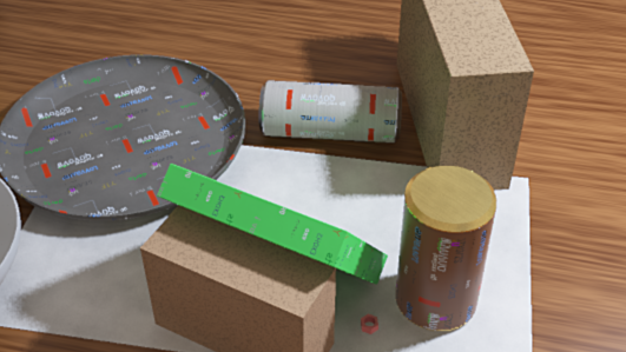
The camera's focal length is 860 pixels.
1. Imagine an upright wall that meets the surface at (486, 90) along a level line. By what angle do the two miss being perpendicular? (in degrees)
90
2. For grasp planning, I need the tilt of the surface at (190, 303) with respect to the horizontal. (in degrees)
90
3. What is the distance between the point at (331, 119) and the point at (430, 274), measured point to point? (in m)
0.22
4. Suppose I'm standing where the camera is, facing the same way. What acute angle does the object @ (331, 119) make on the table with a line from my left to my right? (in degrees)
5
